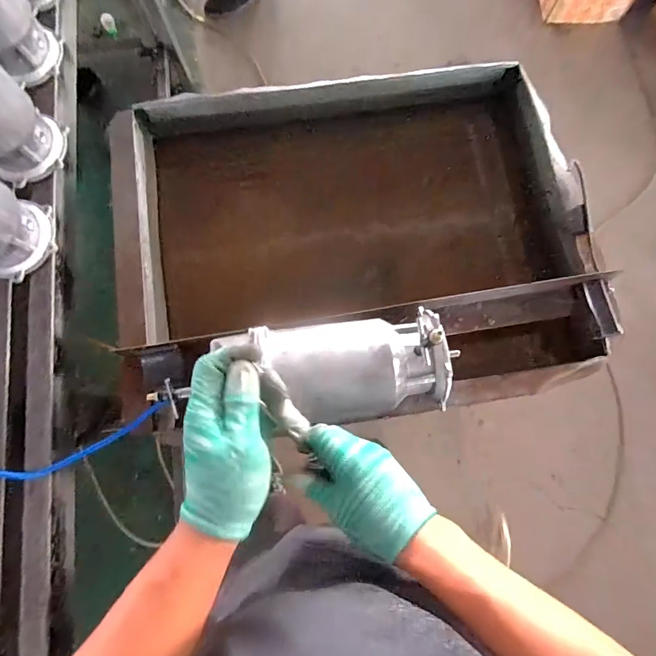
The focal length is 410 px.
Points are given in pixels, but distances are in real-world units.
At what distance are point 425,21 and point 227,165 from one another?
4.874ft

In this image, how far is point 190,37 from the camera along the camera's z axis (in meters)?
1.740

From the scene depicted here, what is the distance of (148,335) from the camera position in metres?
0.637

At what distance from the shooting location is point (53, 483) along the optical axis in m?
0.587

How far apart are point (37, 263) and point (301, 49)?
5.132ft

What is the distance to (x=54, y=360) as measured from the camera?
627mm

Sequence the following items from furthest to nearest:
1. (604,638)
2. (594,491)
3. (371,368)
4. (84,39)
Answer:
(84,39), (594,491), (371,368), (604,638)

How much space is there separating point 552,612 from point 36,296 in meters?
0.750

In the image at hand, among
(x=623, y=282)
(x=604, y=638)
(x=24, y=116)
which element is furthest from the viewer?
(x=623, y=282)

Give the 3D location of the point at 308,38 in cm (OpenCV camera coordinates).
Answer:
(-7.8, -122.3, 174.0)

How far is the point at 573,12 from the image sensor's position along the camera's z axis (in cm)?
173.5

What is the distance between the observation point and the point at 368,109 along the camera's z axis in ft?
2.619

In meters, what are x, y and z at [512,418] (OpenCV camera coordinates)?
(0.626, 0.305, 1.359)

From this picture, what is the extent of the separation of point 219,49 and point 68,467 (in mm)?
1771

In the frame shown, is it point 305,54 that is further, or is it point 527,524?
point 305,54

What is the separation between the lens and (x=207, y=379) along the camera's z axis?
1.081ft

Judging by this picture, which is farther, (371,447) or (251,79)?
(251,79)

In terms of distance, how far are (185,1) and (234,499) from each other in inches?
86.00

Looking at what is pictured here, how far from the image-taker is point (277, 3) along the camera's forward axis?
1795 millimetres

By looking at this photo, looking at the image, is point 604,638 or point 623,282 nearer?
point 604,638

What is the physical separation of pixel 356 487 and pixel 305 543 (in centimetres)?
11.6

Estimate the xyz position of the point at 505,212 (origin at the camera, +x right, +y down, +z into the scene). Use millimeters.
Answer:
(345, -223, 783)

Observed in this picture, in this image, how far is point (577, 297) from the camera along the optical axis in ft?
2.062
